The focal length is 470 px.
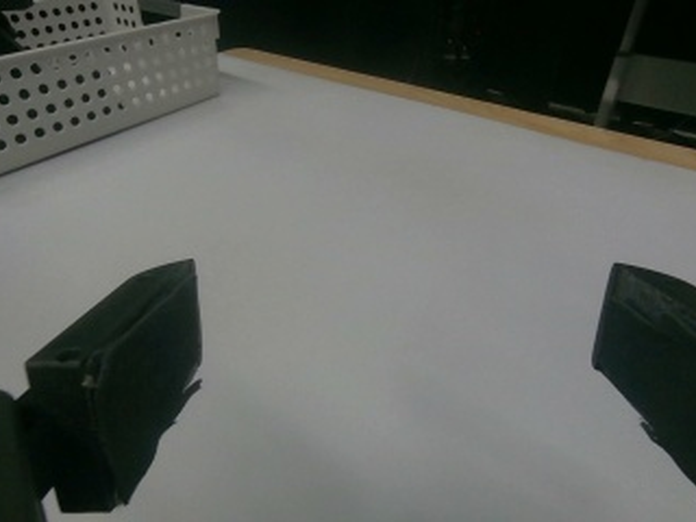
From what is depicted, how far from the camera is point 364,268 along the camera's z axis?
0.910 feet

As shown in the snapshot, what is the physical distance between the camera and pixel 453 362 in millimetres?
223

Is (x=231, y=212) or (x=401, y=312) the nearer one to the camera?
(x=401, y=312)

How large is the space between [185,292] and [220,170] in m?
0.313

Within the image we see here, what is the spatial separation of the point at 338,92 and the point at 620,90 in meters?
1.401

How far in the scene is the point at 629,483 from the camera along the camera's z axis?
0.176 m

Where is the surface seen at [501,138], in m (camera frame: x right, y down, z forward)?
(0.137, -0.110, 0.420)

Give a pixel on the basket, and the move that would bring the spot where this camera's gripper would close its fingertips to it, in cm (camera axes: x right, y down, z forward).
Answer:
(53, 103), offset (-24.6, -13.3, 26.6)

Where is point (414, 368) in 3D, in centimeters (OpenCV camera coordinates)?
(3.1, 5.0, 22.0)

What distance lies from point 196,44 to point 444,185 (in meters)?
0.291

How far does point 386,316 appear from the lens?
248 mm

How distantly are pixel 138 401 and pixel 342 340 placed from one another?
0.559 feet

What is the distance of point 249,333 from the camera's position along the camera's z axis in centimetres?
23.9

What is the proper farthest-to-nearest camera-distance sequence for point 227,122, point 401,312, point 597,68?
point 597,68 → point 227,122 → point 401,312

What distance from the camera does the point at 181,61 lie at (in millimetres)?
456

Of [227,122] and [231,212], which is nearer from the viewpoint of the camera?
[231,212]

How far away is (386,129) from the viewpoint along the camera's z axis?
1.438 ft

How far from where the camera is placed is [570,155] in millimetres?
394
